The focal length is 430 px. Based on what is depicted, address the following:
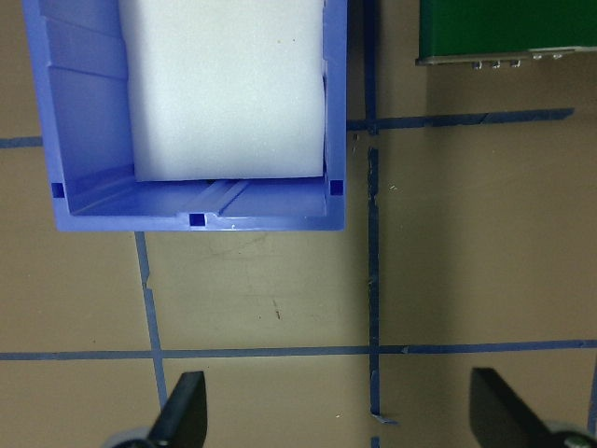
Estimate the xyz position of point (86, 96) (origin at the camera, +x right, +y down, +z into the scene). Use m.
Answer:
(-0.161, -0.095, 0.320)

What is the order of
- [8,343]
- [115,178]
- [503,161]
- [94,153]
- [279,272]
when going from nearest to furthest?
1. [94,153]
2. [115,178]
3. [503,161]
4. [279,272]
5. [8,343]

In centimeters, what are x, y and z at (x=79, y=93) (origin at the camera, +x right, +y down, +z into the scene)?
(-16.1, -9.5, 31.3)

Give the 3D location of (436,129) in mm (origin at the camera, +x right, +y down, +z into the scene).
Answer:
(125, -89, 405)

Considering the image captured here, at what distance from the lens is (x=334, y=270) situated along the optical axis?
449mm

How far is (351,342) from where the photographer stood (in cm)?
46.9

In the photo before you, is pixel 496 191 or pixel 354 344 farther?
pixel 354 344

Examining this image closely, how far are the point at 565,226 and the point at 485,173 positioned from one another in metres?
0.097

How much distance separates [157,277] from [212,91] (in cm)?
20.9

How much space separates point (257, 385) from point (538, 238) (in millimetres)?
337

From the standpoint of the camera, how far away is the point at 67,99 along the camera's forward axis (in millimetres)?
299

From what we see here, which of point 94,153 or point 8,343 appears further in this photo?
point 8,343

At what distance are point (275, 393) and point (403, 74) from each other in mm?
366

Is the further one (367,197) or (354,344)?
(354,344)

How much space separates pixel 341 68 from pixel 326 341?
11.95 inches

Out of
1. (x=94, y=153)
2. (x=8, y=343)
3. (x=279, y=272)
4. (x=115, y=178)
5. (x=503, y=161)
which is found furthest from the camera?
(x=8, y=343)

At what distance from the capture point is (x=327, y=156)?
28.6 centimetres

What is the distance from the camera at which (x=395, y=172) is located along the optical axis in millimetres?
418

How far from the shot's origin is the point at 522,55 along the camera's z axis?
321 millimetres

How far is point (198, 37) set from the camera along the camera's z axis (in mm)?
366

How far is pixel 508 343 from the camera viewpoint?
18.06 inches

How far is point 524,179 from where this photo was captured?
41.2cm

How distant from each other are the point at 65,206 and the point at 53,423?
367 mm
